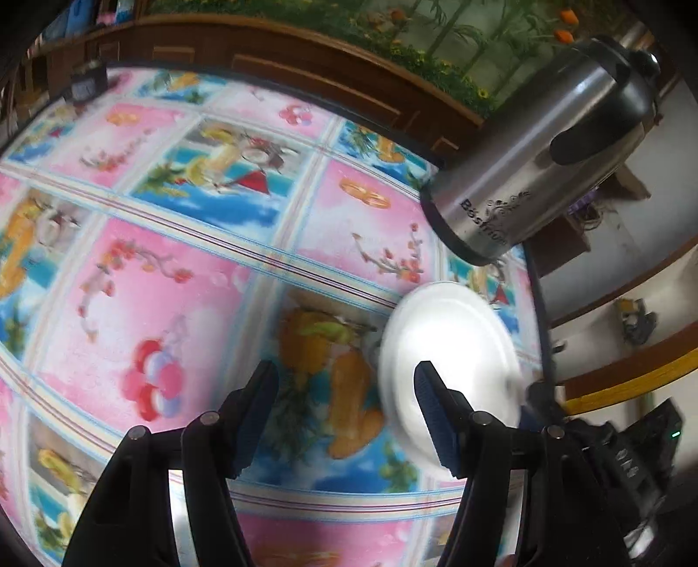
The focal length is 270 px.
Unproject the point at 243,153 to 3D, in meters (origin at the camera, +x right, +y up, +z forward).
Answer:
(-0.092, 0.128, 0.205)

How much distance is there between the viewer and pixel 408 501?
0.143 meters

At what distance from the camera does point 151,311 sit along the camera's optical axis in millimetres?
129

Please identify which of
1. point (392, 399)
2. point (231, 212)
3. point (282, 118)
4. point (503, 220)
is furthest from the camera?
point (282, 118)

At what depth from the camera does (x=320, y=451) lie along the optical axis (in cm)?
13.9

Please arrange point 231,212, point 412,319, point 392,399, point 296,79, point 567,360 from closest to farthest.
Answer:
point 392,399 < point 412,319 < point 231,212 < point 296,79 < point 567,360

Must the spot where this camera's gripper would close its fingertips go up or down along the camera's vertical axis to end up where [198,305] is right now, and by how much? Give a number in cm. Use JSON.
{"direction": "up", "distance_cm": 2.9}

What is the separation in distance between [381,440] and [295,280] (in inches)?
4.78

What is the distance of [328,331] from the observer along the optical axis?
0.569 feet

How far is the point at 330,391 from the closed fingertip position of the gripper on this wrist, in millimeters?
37

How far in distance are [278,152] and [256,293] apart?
0.146m

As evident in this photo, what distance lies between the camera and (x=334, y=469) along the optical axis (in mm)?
137

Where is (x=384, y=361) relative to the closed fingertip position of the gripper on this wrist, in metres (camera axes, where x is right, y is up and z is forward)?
(0.020, 0.002, 0.001)

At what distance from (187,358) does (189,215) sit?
10.0 centimetres

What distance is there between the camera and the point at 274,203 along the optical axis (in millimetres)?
197

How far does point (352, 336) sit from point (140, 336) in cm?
13.6

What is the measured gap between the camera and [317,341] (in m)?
0.168

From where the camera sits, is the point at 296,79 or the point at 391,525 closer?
the point at 391,525

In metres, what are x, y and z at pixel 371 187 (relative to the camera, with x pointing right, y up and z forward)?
(0.026, 0.109, 0.254)

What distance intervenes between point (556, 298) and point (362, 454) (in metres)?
1.502

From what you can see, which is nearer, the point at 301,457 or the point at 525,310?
the point at 301,457

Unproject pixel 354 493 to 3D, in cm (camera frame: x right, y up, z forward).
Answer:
(0.5, -12.2, 13.4)

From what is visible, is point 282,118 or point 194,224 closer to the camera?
point 194,224

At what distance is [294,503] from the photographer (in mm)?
118

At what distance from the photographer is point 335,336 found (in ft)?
0.571

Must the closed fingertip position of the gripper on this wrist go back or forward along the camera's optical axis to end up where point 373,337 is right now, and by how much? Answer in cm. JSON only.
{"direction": "forward", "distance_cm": 5.5}

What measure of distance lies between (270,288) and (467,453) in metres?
0.144
